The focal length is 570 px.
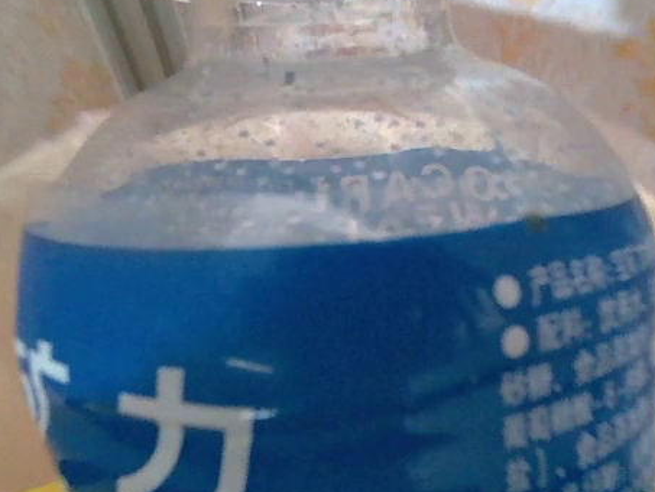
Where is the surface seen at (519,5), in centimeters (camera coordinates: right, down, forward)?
(8.3, -10.3, 24.4)

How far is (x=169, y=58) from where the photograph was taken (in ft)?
1.175

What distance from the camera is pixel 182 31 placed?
1.171 ft

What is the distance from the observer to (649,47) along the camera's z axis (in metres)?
0.231

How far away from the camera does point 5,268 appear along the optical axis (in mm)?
189

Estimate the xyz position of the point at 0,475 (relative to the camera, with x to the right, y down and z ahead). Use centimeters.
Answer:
(-11.5, 8.1, 19.8)

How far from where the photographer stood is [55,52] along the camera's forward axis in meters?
0.319

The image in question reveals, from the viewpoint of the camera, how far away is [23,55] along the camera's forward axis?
0.302 metres

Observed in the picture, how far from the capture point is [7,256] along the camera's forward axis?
188 millimetres

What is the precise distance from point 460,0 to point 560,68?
0.054 m

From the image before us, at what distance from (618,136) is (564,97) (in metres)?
0.032

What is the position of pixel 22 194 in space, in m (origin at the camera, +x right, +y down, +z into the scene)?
(-0.101, -0.017, 0.190)

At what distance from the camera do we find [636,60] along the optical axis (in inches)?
9.33

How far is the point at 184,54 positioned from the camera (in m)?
0.362
